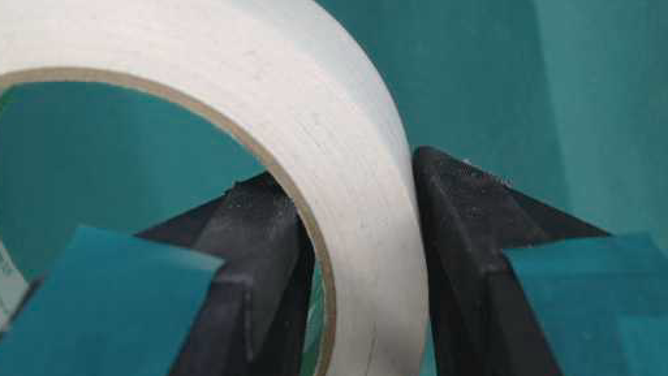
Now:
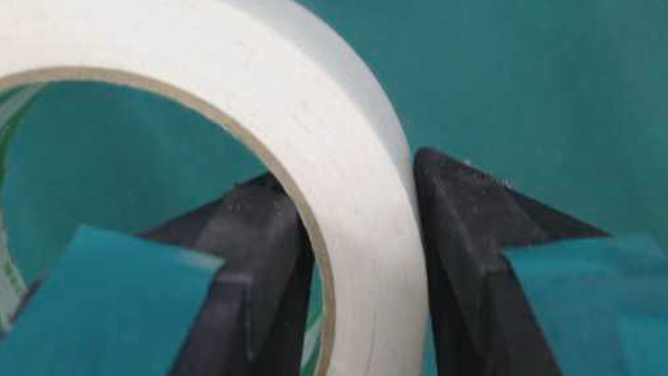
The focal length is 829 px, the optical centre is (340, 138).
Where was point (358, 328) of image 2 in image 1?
moved
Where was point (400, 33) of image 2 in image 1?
out of view
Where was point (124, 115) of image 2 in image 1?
out of view
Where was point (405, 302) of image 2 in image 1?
moved
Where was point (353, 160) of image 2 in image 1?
moved
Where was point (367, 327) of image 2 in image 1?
moved
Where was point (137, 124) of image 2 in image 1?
out of view
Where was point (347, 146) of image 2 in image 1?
moved
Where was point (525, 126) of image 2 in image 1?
out of view
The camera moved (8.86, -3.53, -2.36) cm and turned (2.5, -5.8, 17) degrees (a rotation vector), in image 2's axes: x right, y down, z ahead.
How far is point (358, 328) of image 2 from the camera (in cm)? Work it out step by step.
In image 1: it moved, so can't triangulate
Depth by eye ~ 12.7 cm
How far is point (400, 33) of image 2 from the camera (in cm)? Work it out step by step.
In image 1: out of view, so can't triangulate
Depth by eye ~ 31.2 cm
